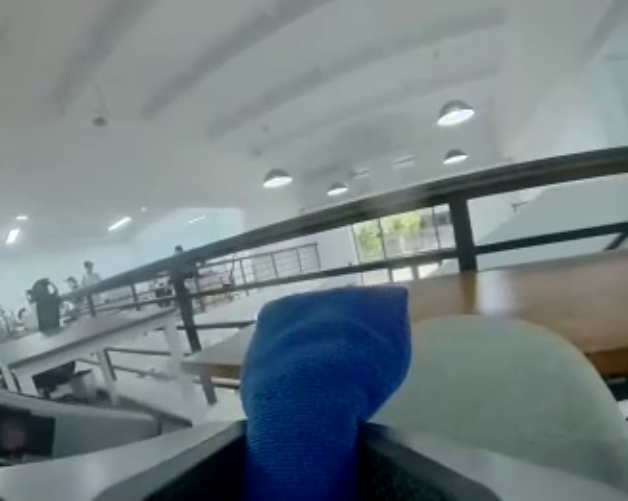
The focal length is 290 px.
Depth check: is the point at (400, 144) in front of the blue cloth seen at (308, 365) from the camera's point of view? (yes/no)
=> No
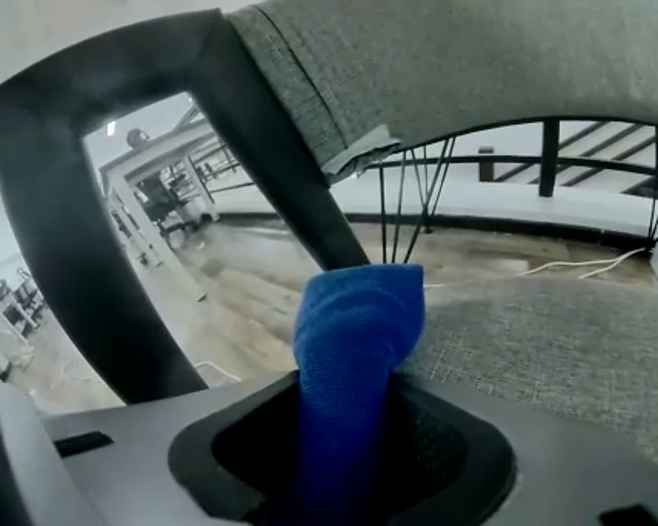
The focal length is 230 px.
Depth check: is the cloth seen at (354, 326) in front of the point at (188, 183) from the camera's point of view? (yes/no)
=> Yes
